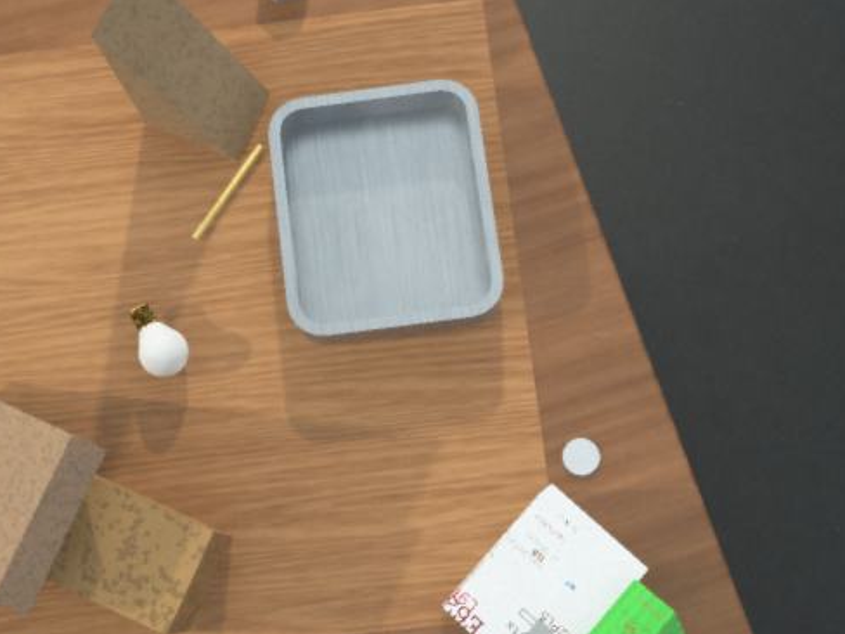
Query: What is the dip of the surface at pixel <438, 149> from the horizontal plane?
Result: Roughly 0 degrees
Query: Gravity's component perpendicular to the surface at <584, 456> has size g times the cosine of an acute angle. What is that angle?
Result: Roughly 0 degrees
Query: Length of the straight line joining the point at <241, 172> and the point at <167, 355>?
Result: Roughly 11 cm
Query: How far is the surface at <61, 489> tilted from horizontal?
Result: Roughly 48 degrees
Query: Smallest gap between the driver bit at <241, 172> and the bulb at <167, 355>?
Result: Roughly 4 cm
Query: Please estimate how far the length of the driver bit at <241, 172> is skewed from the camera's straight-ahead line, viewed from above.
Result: Roughly 36 degrees
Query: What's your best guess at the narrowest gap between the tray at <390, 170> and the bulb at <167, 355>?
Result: Roughly 6 cm
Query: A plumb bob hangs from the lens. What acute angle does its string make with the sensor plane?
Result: Roughly 79 degrees
